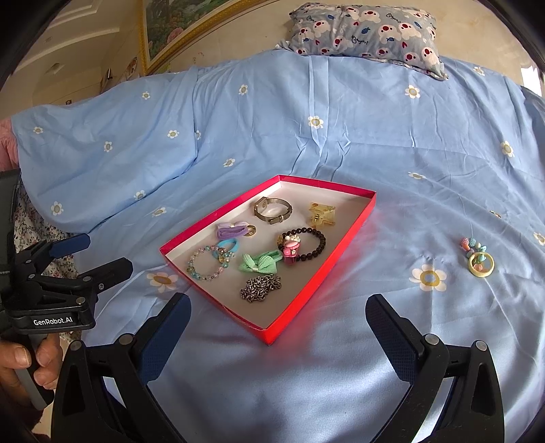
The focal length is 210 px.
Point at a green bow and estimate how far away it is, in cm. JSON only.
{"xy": [265, 265], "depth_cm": 23.5}
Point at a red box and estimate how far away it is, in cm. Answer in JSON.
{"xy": [265, 319], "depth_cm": 18.9}
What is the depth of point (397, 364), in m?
0.065
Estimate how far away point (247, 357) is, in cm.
15.0
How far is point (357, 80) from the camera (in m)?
0.476
